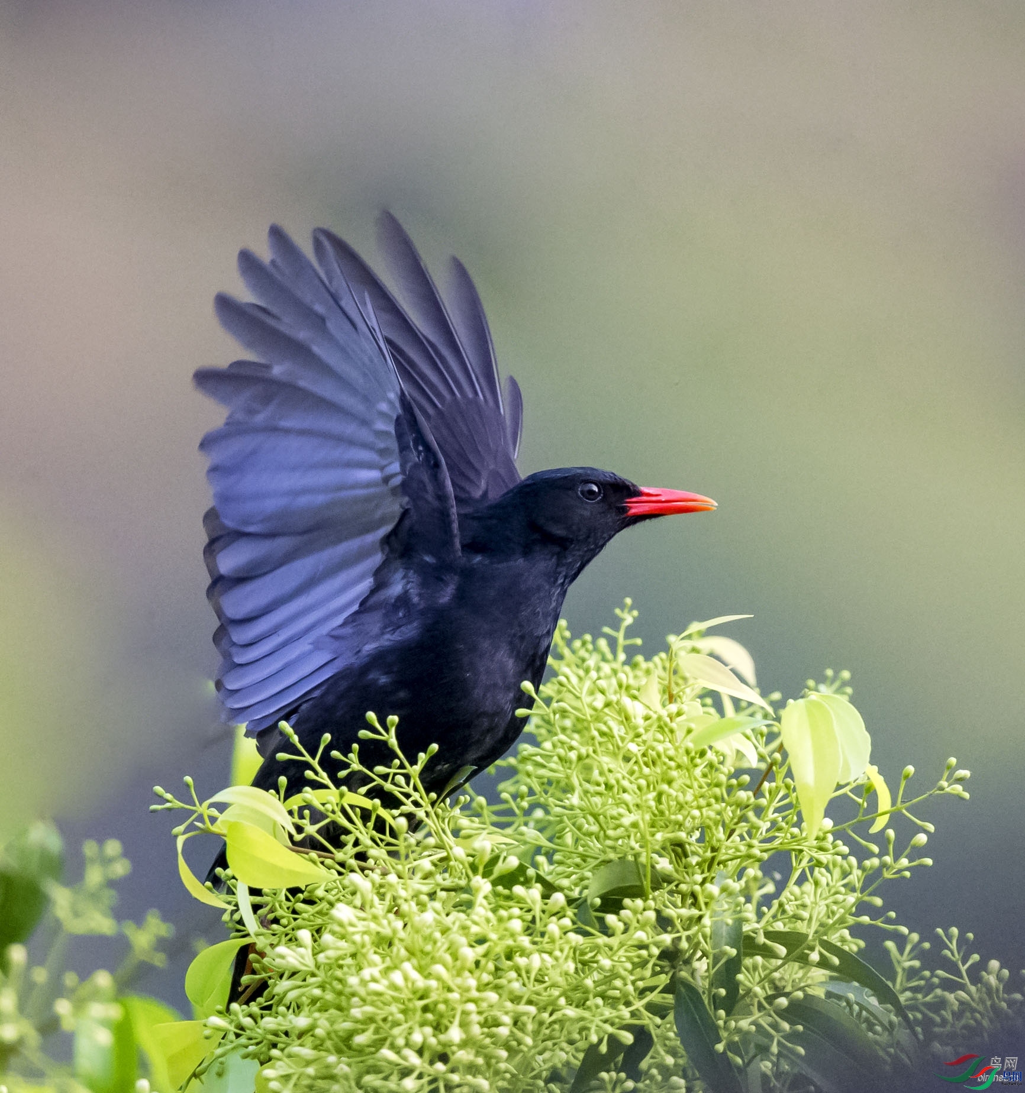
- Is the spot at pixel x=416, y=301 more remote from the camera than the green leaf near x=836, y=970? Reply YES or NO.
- YES
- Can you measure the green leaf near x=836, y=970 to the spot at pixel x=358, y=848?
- About 13.0 cm, straight-line.
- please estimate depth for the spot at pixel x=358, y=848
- Looks like 37.6 cm.
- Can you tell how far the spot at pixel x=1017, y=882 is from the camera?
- Close to 56.5 cm.
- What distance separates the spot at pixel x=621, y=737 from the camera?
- Looks like 38.4 cm.
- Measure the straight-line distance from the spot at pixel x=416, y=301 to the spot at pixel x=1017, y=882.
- It comes to 32.0 cm.
